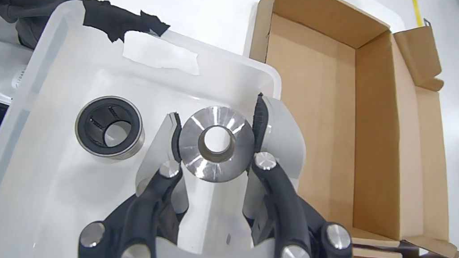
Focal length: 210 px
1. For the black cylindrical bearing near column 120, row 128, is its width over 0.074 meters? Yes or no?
no
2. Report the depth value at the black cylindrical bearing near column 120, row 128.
9.5 inches
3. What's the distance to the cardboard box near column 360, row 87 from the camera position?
14.1 inches
